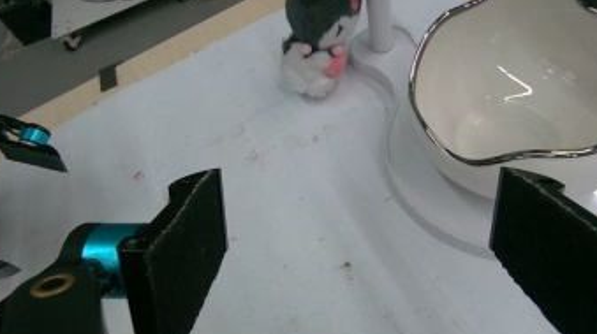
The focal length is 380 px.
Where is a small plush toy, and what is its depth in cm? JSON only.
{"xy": [323, 0], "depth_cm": 27.0}
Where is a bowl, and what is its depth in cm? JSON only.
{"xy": [545, 76], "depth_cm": 24.8}
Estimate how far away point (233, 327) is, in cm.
24.6
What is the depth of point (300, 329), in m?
0.24
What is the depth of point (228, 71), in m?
0.39
